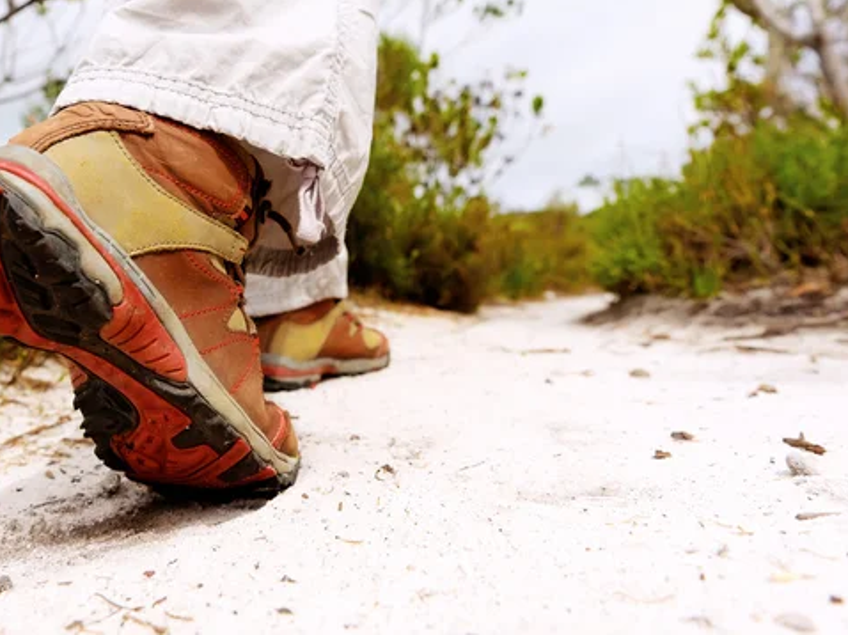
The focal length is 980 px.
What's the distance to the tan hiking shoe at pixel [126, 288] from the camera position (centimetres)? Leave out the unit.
51.4
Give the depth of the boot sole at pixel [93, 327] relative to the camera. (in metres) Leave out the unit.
0.495
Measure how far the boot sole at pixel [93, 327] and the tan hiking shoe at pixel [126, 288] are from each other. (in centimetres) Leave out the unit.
3.0
